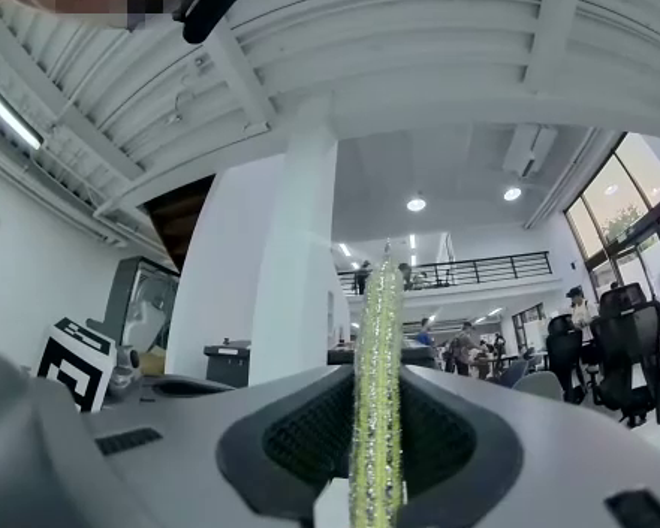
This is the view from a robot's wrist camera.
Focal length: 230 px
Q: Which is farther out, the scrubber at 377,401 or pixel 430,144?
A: pixel 430,144
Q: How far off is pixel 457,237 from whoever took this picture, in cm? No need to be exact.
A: 611
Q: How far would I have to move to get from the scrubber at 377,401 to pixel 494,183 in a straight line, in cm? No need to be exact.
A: 647
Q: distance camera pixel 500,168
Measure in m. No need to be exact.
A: 4.19
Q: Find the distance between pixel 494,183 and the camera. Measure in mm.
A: 4602
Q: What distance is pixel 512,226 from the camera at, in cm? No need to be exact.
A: 555
